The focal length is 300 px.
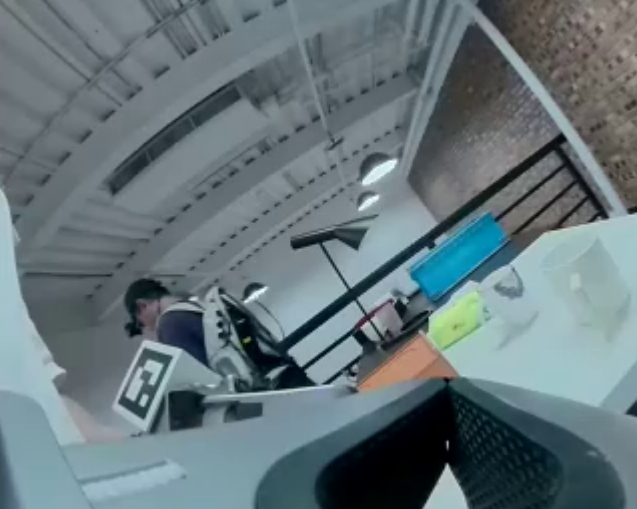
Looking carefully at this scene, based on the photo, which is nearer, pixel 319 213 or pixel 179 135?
pixel 179 135

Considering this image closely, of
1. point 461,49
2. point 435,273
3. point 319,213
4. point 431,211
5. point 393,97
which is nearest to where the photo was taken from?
point 435,273

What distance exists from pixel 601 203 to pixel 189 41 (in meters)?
3.62

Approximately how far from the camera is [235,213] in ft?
15.87

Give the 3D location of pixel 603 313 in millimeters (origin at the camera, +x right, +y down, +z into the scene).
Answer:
(358, 90, 275)

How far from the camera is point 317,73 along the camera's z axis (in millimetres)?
2840

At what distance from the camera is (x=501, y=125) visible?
2.65 metres

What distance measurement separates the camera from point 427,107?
380.6 cm

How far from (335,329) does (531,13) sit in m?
4.57

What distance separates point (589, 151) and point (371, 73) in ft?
8.93

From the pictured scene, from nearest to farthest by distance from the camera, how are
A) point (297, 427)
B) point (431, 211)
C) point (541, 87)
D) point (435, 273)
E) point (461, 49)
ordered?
1. point (297, 427)
2. point (435, 273)
3. point (541, 87)
4. point (461, 49)
5. point (431, 211)

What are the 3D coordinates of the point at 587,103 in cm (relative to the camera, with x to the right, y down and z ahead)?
(191.5, -116.5, 148.6)

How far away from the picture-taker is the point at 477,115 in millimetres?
2966

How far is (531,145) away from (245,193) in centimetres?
344.3

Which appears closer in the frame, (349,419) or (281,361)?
(349,419)

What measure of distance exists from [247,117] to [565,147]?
2.86 meters

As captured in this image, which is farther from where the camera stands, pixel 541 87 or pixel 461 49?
pixel 461 49

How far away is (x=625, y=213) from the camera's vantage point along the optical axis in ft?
5.27

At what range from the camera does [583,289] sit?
28.1cm

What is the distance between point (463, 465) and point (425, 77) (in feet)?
13.60

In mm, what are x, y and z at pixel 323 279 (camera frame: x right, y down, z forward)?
(79, 439, 5517)

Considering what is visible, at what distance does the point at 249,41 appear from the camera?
2.05m

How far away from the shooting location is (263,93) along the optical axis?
9.438 ft
